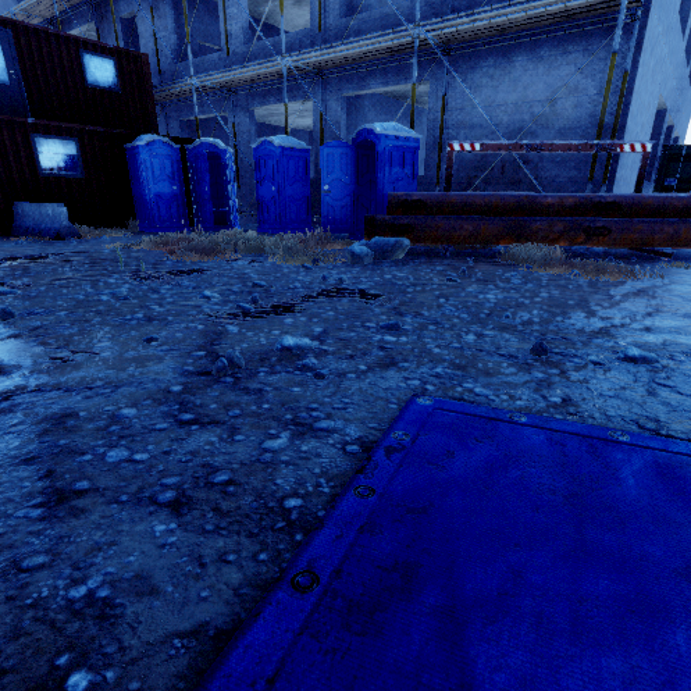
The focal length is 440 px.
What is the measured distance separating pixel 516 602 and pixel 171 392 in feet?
5.90

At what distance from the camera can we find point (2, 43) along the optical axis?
12.5 meters

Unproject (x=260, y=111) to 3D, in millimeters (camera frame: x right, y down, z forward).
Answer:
(-3480, -9550, 19317)

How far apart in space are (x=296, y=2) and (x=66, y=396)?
21.9 meters

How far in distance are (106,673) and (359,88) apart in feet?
48.2

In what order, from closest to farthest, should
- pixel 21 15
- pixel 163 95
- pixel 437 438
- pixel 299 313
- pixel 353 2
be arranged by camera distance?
pixel 437 438, pixel 299 313, pixel 353 2, pixel 163 95, pixel 21 15

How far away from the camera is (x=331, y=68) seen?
44.8 ft

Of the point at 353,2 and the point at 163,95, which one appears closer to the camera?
the point at 353,2

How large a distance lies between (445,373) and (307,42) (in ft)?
48.1

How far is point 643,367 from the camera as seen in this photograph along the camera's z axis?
2.57 m

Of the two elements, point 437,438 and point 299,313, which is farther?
point 299,313

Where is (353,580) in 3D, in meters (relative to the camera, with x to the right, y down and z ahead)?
(0.02, 0.59, 1.06)

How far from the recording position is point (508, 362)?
8.73 ft

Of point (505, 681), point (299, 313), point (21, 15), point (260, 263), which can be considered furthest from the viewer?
point (21, 15)

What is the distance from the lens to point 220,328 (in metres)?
3.35

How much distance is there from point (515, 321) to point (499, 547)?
2.84m

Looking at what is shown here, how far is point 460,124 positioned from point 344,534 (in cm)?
1248

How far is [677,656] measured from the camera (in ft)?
2.84

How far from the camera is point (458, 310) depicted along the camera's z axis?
4044 millimetres

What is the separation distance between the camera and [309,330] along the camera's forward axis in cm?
331

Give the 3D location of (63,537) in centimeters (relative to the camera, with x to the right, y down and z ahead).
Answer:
(-80, 55, 124)

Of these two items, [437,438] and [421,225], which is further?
[421,225]

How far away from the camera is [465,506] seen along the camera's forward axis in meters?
1.33
